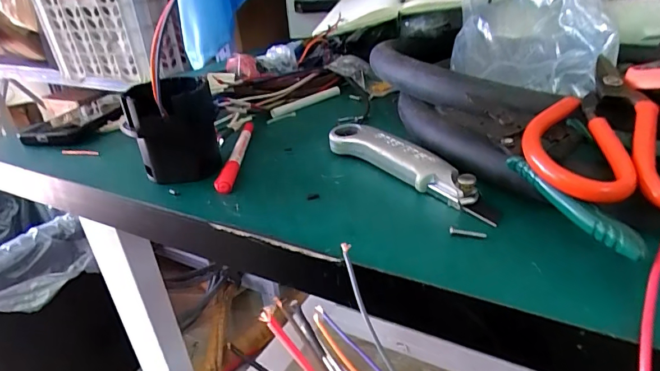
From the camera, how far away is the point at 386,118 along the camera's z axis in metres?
0.476

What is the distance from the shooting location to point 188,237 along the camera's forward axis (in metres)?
0.332

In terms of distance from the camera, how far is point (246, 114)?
1.529 ft

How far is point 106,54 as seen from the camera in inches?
39.54

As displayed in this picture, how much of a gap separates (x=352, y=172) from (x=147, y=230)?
0.571 ft

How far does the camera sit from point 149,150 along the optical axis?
13.72 inches

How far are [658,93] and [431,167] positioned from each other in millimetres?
163

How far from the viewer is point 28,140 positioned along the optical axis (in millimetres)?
465

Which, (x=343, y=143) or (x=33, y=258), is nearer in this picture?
(x=343, y=143)

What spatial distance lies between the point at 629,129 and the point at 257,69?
399 millimetres

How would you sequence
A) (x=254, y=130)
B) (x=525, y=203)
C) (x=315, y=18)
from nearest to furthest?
1. (x=525, y=203)
2. (x=254, y=130)
3. (x=315, y=18)

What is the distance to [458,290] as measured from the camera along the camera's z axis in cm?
23.1

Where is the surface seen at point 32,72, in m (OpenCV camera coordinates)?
(-0.912, -0.347, 1.343)

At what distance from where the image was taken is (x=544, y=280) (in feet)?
0.780

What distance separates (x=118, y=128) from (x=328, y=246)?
32.6 centimetres

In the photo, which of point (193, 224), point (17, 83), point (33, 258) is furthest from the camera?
point (17, 83)

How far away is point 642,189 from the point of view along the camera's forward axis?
238 mm

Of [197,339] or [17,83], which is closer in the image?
[197,339]

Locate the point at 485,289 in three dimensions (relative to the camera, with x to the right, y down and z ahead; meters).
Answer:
(0.084, 0.056, 0.236)

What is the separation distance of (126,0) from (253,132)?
0.640 meters

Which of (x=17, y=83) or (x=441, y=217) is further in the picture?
(x=17, y=83)

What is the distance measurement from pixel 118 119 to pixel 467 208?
38.9 cm

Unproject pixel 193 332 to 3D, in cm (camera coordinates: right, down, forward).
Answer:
(-41.5, 44.7, 133.0)
